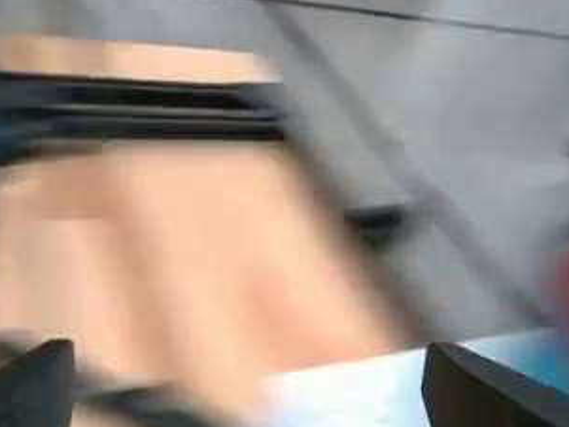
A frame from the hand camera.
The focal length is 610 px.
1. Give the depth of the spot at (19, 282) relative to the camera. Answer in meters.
0.42 metres
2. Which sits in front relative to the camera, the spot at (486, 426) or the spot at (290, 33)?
The spot at (486, 426)
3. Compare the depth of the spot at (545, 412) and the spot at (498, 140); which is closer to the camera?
The spot at (545, 412)
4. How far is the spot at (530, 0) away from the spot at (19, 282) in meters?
5.10 metres
